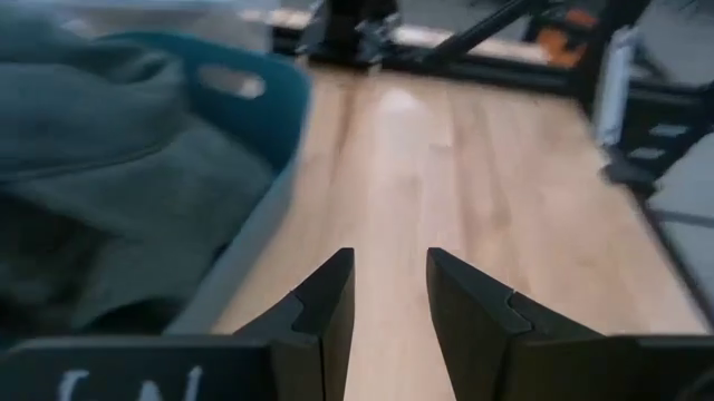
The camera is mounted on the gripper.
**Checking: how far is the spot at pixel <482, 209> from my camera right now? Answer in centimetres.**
Approximately 36.8 cm.

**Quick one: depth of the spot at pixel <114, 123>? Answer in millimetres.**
Approximately 175 mm.

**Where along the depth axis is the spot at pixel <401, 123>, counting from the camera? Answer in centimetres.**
Approximately 45.7 cm.

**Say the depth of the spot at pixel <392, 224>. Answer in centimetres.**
Approximately 34.2 cm.

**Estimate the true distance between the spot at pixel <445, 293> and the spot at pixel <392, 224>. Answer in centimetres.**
Approximately 25.4 cm.

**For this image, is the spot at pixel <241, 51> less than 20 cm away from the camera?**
Nope.

